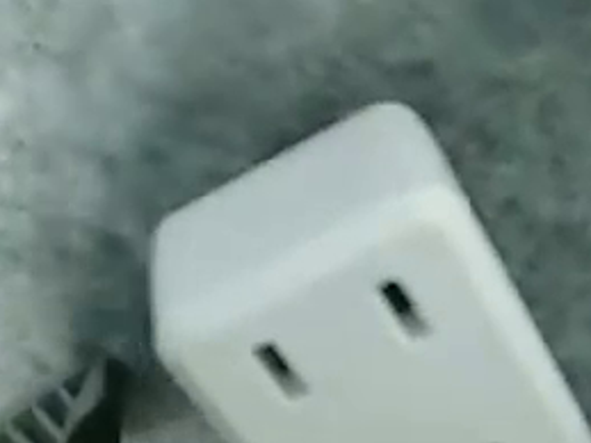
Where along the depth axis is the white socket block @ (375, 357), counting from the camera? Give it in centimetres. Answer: About 9.7 centimetres.
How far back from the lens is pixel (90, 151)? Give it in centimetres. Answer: Pixel (90, 151) sits about 11.3 centimetres away.
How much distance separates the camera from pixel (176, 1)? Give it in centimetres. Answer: Around 10.3 centimetres.
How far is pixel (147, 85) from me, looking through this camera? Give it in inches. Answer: Looks like 4.3 inches.
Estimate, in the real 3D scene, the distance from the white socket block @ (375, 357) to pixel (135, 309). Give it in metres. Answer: They're about 0.039 metres apart.
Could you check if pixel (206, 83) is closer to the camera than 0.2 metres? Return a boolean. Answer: True
